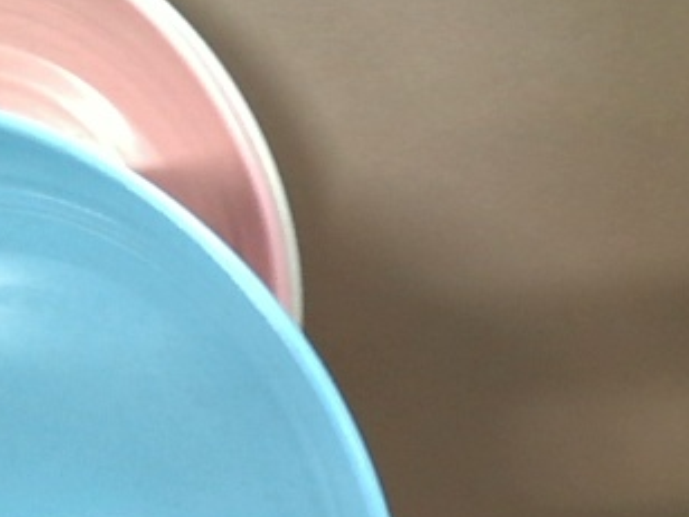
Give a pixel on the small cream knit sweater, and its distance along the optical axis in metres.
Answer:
Not in this picture
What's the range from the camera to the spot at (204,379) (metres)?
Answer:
About 0.174 m
